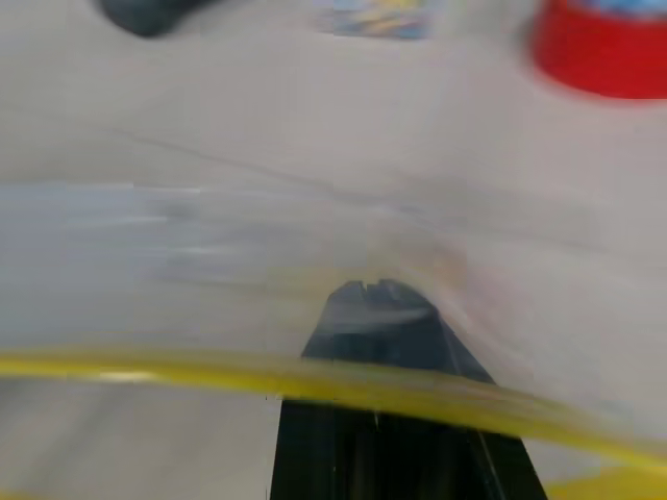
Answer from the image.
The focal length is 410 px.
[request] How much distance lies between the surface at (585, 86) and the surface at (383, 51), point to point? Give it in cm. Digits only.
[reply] 14.1
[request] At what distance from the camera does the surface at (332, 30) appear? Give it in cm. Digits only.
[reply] 33.4
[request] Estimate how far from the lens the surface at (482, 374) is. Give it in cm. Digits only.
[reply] 7.1
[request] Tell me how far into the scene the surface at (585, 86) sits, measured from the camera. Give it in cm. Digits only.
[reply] 25.8
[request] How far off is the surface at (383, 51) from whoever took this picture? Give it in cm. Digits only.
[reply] 30.9
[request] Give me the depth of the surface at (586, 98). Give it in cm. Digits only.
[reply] 25.9
